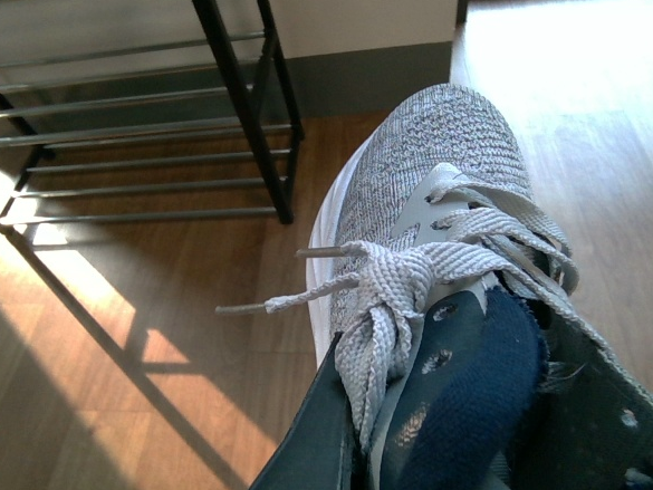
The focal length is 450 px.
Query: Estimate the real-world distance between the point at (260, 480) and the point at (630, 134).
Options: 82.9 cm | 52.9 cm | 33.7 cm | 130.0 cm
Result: 82.9 cm
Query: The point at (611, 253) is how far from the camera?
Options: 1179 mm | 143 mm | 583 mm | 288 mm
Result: 583 mm
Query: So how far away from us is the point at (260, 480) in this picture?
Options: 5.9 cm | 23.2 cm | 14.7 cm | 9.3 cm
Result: 5.9 cm
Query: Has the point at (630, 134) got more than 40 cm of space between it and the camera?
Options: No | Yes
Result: Yes
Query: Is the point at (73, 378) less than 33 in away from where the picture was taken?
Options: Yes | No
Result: Yes
